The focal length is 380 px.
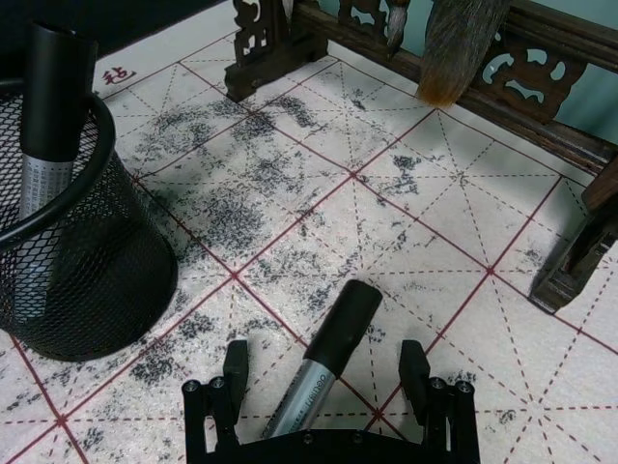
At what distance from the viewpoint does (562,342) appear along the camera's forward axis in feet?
0.607

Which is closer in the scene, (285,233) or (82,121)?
(82,121)

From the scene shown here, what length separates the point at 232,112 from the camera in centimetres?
28.7

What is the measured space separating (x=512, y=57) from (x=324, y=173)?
12.0cm

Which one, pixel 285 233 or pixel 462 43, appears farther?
pixel 285 233

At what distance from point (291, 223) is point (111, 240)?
103 millimetres

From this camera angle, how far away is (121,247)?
15.7cm

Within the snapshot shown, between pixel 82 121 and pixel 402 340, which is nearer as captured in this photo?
pixel 82 121

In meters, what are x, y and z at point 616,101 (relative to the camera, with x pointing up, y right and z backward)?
(0.085, 0.202, -0.246)

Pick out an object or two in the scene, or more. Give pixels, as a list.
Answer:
- water-based marker [333, 338]

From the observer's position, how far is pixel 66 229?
12.7 cm

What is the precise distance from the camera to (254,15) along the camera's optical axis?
0.262 m

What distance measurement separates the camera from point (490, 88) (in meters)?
0.196

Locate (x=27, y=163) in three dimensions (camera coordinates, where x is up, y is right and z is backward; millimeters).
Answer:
(25, -104, -140)

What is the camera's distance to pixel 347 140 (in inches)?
10.51

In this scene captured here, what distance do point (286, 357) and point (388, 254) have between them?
80mm

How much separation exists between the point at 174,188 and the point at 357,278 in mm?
129

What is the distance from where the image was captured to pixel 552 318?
0.630 feet
